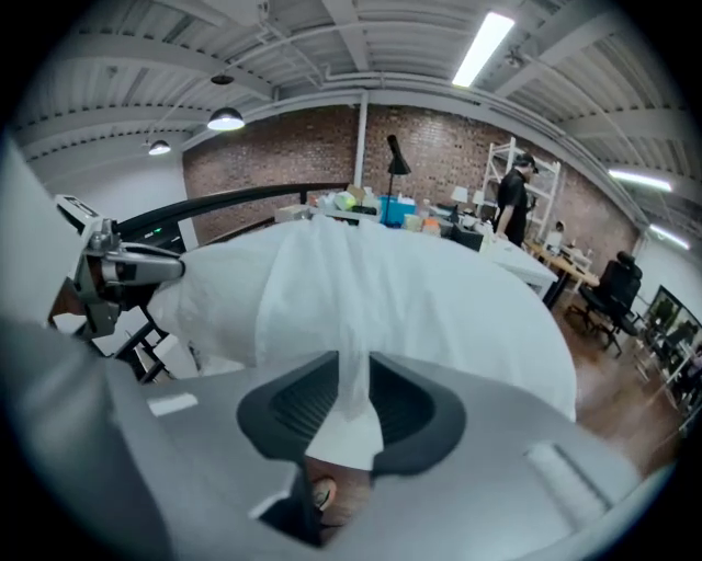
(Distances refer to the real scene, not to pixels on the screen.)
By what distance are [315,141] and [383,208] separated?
257.0cm

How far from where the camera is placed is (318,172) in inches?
108.57

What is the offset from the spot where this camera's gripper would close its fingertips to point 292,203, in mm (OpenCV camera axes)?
(-1241, -1506, 3059)

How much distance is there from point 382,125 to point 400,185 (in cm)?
106.9

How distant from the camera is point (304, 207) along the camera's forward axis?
42.64 inches

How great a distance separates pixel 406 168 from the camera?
2.646 feet

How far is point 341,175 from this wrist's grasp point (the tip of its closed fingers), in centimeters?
316.4

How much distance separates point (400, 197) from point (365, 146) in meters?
1.99

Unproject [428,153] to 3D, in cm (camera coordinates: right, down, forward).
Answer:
(121.9, -192.5, 218.4)

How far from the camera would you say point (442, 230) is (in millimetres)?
942

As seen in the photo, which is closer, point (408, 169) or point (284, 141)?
point (408, 169)

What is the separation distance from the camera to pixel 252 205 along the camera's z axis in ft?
11.20

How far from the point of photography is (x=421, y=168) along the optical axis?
2321mm

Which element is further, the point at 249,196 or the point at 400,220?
the point at 400,220

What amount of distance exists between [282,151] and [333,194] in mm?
2955

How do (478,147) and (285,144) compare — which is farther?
(285,144)

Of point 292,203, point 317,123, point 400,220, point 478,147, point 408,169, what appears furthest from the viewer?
point 292,203

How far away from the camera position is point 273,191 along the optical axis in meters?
1.03

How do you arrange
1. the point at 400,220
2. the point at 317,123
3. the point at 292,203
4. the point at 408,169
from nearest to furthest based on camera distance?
the point at 408,169 → the point at 400,220 → the point at 317,123 → the point at 292,203

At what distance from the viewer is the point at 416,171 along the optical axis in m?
2.37

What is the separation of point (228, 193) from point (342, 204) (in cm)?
61.1

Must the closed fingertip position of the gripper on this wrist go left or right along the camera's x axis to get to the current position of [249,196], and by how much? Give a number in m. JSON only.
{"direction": "left", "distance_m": 0.606}

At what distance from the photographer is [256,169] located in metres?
2.97

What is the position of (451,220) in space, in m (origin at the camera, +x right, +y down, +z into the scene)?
(1.115, -0.593, 1.659)

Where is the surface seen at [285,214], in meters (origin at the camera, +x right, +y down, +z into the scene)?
(-0.415, -0.367, 0.954)

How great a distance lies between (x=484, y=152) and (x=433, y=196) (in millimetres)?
1177
